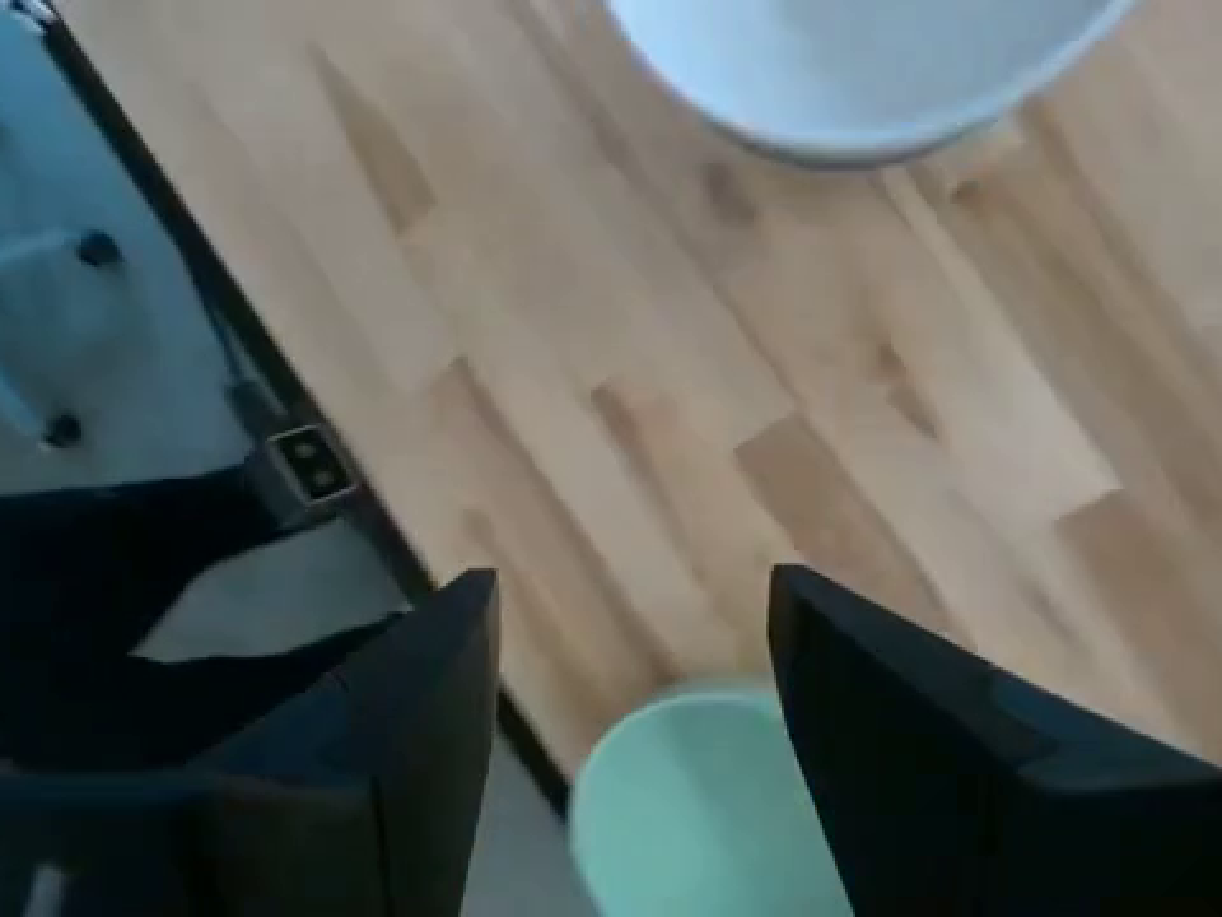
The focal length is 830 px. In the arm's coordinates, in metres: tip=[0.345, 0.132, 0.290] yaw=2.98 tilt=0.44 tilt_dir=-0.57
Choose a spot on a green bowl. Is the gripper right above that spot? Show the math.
Green bowl: pixel (703, 803)
Spot straight below the gripper: (845, 386)
Error right in the image: about -0.056 m
Error up in the image: about -0.223 m
Image right, in the arm's axes = (cos(yaw), sin(yaw)) = (cos(2.98), sin(2.98)) = (-0.987, 0.161)
Image up, in the arm's axes = (-sin(yaw), cos(yaw)) = (-0.161, -0.987)
Move = error right * image right + error up * image up = -0.056 * (-0.987, 0.161) + (-0.223) * (-0.161, -0.987) = (0.091, 0.211) m
New position = tip + move = (0.345, 0.132) + (0.091, 0.211) = (0.436, 0.343) m
Length of the move = sqrt(0.091^2 + 0.211^2) = 0.230 m
Lined up (within 0.02 m)? 0.230 >= 0.02, so no
